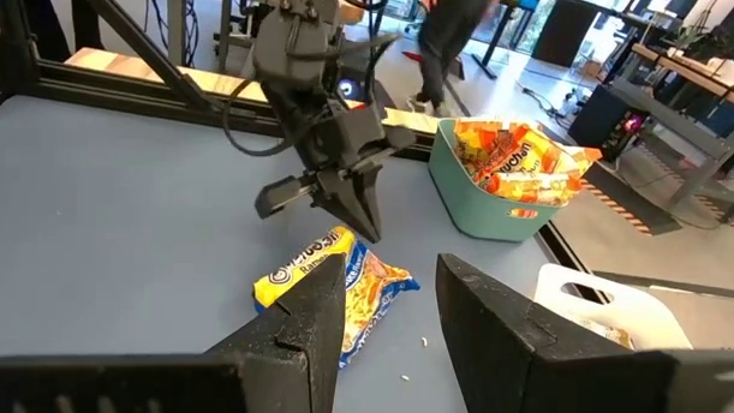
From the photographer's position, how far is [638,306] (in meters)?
0.39

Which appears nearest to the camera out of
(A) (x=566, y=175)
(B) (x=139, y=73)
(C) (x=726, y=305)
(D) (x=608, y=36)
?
(A) (x=566, y=175)

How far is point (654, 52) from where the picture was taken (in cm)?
317.9

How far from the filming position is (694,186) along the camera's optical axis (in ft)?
9.50

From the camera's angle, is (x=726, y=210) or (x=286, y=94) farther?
(x=726, y=210)

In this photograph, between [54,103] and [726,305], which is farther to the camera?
[726,305]

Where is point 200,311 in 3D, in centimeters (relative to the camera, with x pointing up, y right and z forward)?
(-9.0, -14.3, 33.3)

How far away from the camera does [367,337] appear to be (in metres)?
0.36

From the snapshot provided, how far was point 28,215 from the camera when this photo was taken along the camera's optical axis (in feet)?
1.18

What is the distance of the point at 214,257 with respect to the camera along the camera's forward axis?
38.2 centimetres

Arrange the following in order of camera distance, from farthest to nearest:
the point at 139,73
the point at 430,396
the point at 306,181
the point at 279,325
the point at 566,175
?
1. the point at 139,73
2. the point at 566,175
3. the point at 306,181
4. the point at 430,396
5. the point at 279,325

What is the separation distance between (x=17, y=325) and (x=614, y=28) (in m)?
5.24

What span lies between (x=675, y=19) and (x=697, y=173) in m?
1.36

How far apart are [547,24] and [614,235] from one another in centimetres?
303.5

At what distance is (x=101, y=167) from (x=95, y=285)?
0.17 meters

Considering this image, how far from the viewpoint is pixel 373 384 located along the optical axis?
32.7cm

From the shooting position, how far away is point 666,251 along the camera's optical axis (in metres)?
2.41

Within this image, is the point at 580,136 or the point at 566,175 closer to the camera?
the point at 566,175

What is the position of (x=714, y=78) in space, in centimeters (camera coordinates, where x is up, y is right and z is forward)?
(86.3, 234.5, 266.4)

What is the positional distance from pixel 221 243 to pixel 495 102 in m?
3.70

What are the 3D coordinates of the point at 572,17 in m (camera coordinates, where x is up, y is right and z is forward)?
(2.068, 2.246, 4.300)

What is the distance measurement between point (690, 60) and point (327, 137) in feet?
12.13

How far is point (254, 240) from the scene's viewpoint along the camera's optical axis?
414mm
